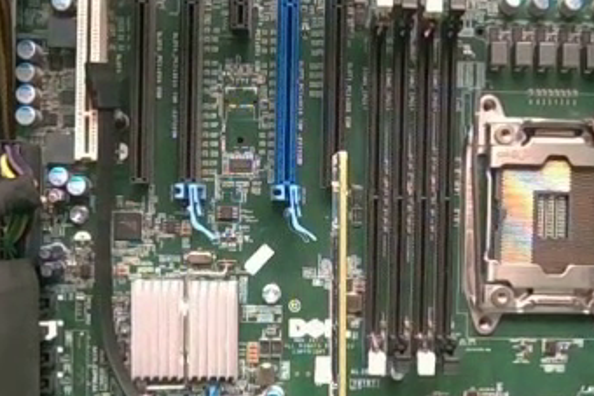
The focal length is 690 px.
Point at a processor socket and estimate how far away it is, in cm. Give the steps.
Location: (549, 204)
Edge pixels: (550, 119), (550, 313)
Span in pixels = 313 − 119 = 194 px
True span ≈ 8.4 cm
Depth = focal length × true span ÷ span in pixels = 690 × 8.4 ÷ 194 = 29.9 cm
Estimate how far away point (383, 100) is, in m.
0.295
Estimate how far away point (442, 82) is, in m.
0.295
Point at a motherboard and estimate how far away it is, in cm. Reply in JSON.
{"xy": [472, 44], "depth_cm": 29.7}
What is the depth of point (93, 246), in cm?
29.2
